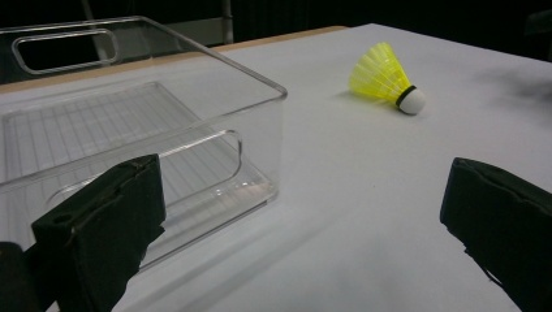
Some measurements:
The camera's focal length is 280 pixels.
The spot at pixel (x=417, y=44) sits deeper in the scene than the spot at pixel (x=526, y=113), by 20.7 cm.
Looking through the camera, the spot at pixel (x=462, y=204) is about 8.0 cm away.
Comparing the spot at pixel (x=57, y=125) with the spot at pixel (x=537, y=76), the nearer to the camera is the spot at pixel (x=57, y=125).
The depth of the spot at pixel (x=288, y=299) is 14.6 cm.
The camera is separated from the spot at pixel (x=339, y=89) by 35.8 cm.
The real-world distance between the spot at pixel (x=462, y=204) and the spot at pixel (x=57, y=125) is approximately 32.3 cm.
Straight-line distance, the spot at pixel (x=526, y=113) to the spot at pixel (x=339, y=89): 21.4 cm.
